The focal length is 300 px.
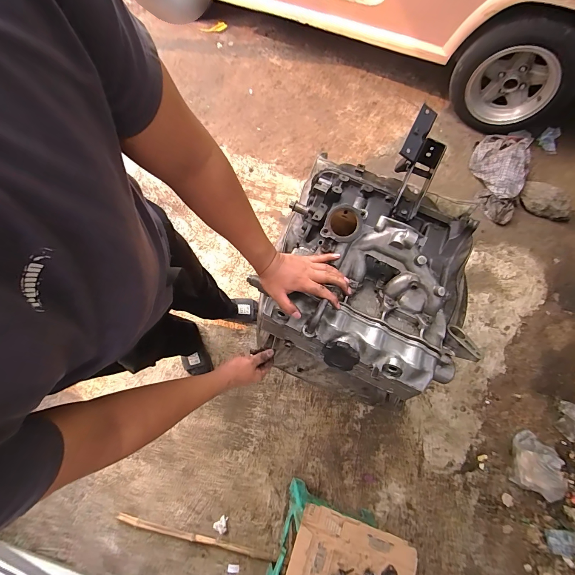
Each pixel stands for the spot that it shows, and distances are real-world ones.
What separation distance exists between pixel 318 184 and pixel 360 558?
87.4cm

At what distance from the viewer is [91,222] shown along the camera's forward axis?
0.718 ft

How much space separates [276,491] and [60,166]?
128.3 centimetres

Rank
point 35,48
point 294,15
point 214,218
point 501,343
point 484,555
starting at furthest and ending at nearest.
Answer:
point 294,15
point 501,343
point 484,555
point 214,218
point 35,48

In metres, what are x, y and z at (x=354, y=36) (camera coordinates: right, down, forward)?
(0.329, -1.230, 1.469)

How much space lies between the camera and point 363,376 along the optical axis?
0.560m

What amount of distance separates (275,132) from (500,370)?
1.500 metres

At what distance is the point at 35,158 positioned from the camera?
171 mm

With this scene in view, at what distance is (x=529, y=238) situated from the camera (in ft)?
4.593

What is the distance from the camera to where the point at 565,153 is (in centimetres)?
149.6

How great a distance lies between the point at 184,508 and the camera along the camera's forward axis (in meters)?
1.111

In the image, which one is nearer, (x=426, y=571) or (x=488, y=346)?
(x=426, y=571)

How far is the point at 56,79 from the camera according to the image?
174mm

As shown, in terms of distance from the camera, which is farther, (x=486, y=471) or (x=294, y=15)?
(x=294, y=15)

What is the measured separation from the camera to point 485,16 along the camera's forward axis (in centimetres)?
116.2

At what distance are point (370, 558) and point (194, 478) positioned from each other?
0.707 metres

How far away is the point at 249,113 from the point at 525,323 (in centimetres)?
164.5

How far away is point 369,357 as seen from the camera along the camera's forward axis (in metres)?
0.515

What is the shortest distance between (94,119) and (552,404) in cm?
166.1

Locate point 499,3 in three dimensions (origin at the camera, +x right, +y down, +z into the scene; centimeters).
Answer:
(78.9, -106.1, 111.7)

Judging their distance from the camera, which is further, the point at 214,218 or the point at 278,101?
the point at 278,101

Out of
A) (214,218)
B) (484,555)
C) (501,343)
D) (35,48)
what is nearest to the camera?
(35,48)

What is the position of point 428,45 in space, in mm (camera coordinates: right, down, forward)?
(626, -1076, 1331)
